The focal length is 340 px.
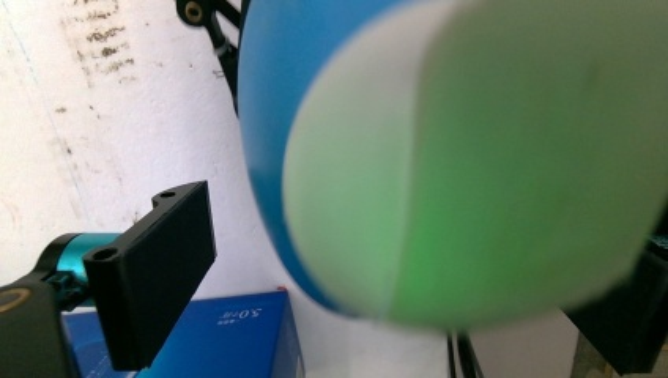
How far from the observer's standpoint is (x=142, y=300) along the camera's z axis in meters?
0.068

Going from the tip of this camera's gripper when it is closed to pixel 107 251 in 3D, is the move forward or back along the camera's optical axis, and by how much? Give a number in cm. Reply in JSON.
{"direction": "back", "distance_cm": 4.9}

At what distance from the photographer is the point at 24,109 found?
0.260 m

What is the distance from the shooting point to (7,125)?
10.37 inches

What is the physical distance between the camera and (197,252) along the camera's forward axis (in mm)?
92

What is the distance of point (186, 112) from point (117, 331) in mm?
226

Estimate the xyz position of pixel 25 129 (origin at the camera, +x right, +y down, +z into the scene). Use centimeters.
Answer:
(-24.0, -4.6, 26.4)

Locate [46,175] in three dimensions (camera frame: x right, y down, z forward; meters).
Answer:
(-0.234, -0.011, 0.276)

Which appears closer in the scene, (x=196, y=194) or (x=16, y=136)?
(x=196, y=194)

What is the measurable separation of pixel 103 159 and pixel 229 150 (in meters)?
0.102

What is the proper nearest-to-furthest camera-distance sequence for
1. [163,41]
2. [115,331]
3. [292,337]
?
[115,331], [163,41], [292,337]

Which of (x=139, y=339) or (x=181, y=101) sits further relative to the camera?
(x=181, y=101)

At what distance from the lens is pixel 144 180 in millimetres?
278

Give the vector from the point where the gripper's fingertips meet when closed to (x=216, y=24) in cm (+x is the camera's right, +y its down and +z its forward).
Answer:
(-7.5, -10.0, 7.7)

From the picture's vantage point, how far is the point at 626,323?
0.067m

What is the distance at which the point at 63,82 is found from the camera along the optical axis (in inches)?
10.00

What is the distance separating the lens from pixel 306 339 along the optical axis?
328 mm

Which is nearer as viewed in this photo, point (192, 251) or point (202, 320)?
point (192, 251)

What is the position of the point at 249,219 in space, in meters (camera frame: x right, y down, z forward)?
(-0.071, 0.026, 0.290)

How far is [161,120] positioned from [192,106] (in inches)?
1.10

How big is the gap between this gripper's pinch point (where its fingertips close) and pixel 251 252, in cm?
20.8

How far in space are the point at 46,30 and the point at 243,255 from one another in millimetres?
221

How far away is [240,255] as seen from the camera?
0.299m

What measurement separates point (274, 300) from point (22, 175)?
9.03 inches

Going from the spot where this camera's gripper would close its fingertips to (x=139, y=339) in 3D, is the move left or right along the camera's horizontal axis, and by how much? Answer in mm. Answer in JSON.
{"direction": "left", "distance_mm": 48}

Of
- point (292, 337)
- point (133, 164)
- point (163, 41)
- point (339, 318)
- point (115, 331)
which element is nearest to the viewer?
point (115, 331)

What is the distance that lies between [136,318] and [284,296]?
24.7 centimetres
